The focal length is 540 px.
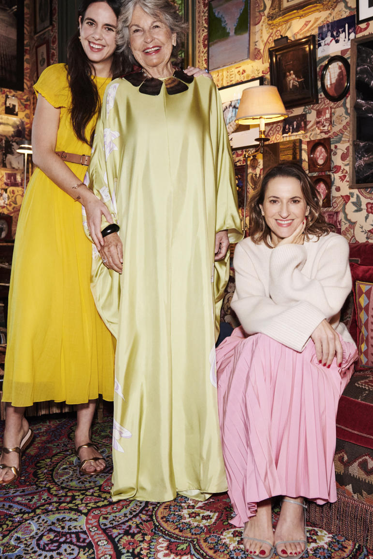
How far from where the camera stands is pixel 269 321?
1670 mm

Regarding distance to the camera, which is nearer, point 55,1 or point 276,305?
point 276,305

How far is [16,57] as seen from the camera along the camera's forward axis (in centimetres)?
534

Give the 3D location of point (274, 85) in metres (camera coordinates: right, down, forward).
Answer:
(0.52, -1.15, 3.11)

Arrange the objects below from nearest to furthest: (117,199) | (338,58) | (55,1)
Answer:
1. (117,199)
2. (338,58)
3. (55,1)

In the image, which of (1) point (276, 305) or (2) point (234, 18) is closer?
(1) point (276, 305)

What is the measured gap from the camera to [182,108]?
5.80ft

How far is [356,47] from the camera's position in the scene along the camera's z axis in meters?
2.68

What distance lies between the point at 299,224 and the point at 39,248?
3.10 ft

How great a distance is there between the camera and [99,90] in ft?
6.60

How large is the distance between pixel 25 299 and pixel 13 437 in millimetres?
537

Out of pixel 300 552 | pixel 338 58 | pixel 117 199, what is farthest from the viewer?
pixel 338 58

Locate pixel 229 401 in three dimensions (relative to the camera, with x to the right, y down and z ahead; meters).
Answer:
(0.14, 0.38, 1.70)

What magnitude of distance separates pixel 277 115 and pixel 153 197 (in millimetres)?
1522

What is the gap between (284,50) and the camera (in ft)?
9.96

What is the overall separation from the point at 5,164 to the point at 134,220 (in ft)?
13.1

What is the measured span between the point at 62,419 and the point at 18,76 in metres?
3.93

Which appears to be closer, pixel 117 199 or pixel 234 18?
pixel 117 199

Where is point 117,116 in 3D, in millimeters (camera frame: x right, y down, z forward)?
(-231, -546, 1782)

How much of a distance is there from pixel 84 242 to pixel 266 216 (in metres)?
0.69

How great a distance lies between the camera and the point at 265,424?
5.18 feet

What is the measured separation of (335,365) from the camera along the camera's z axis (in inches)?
66.0

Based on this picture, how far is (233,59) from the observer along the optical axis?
3.37 meters
